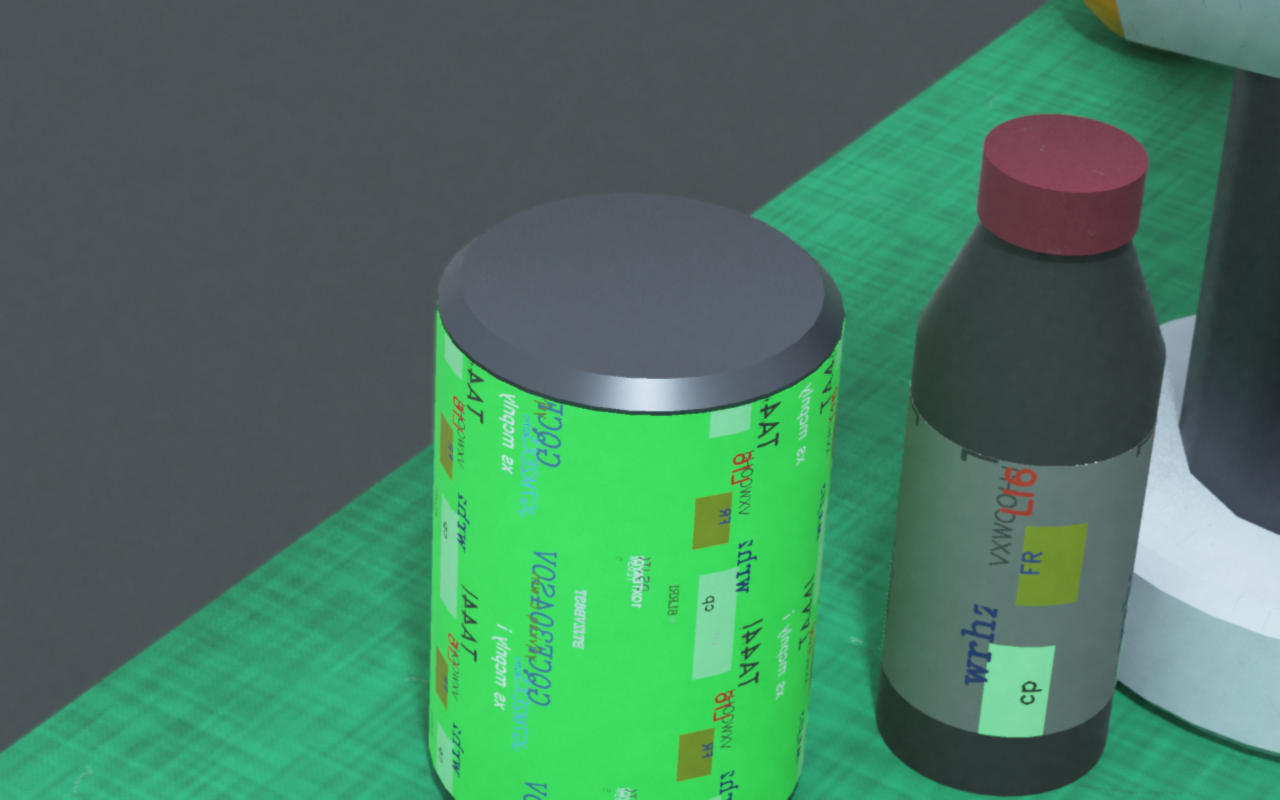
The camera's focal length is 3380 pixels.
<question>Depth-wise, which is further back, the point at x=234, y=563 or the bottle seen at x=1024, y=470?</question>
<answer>The point at x=234, y=563.</answer>
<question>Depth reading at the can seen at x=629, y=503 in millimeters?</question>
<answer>592 mm.</answer>
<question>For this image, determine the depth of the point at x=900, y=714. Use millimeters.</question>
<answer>669 mm.</answer>
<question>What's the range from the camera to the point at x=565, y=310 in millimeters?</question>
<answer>601 mm.</answer>
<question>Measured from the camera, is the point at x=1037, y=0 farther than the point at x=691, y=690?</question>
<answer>Yes.</answer>
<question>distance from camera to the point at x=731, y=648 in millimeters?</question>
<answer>616 mm.</answer>
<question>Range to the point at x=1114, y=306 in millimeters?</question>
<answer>617 mm.</answer>
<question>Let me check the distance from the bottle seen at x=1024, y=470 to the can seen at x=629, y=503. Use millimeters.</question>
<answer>80 mm.</answer>
